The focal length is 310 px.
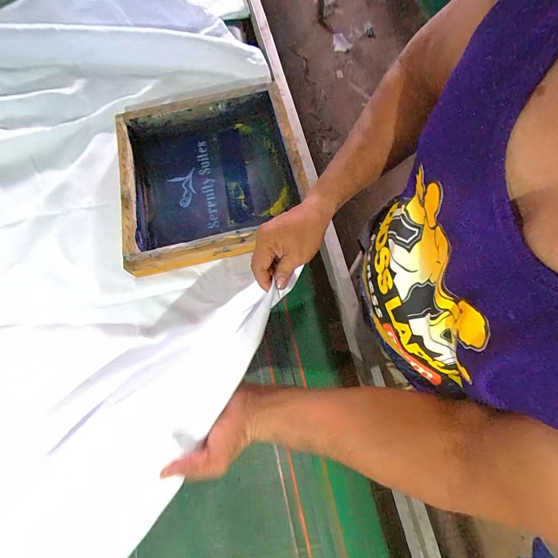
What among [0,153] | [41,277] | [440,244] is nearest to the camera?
[440,244]

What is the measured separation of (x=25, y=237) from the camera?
576 millimetres

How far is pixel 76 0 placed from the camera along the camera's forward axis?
2.194ft

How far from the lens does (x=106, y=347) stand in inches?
19.68

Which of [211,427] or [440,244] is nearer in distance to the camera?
[440,244]

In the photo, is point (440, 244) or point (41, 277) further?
point (41, 277)

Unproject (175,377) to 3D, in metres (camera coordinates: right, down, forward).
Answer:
(-0.141, 0.135, 0.424)

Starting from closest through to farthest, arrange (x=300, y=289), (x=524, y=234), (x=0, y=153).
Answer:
(x=524, y=234), (x=300, y=289), (x=0, y=153)

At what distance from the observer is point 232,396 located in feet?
1.248

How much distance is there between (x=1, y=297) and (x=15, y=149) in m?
0.309

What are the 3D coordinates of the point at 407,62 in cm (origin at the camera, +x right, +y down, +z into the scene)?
(15.0, -25.3, 36.3)

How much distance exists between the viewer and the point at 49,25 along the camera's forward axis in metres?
0.664

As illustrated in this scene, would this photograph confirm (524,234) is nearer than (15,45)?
Yes

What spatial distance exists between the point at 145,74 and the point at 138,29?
8.8cm

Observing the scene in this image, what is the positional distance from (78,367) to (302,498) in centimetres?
39.4

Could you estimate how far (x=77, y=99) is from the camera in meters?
0.677

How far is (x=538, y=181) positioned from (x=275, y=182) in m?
0.461

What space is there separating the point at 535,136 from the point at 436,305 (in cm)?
13.5

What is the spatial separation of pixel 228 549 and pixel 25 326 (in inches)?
18.66

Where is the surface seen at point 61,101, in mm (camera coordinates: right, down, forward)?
(-475, -387, 678)

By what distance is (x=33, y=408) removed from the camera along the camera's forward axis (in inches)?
18.65

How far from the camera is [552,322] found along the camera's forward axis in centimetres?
16.8

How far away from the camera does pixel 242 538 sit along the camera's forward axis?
427mm
